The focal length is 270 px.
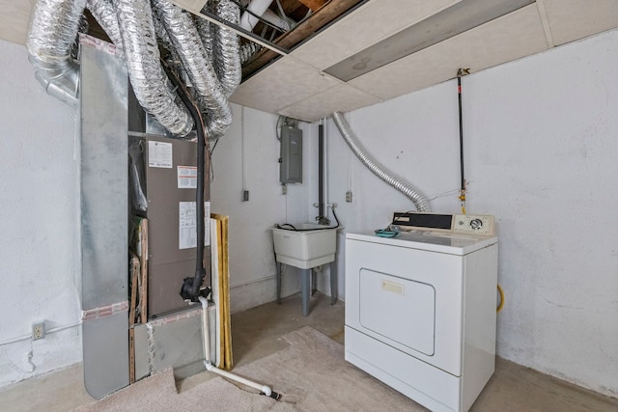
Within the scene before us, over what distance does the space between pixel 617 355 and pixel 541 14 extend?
2.03m

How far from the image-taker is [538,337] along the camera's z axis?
1.85 meters

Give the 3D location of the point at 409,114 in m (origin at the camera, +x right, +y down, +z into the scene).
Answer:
(0.96, -0.87, 2.52)

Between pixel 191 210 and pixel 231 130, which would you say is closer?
pixel 191 210

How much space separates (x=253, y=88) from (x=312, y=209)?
1.65m

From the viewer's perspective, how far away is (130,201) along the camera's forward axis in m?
1.78

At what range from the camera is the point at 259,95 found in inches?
102

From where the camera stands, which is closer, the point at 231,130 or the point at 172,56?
the point at 172,56

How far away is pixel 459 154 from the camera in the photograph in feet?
7.28

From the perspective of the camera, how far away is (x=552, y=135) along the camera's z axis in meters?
1.79

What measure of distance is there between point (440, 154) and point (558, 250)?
1062 millimetres

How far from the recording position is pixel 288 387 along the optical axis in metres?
1.71

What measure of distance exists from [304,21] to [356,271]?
63.0 inches

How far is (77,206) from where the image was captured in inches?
73.5

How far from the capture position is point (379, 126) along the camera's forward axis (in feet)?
9.05

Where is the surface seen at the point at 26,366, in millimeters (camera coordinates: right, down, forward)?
(-1879, 1067, 1766)

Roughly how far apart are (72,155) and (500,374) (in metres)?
3.42

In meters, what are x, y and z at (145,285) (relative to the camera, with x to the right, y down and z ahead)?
(-1.03, 0.50, 1.66)

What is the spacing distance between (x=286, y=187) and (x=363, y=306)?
6.09ft

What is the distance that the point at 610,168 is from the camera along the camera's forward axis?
161 centimetres

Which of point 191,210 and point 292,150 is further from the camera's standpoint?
point 292,150
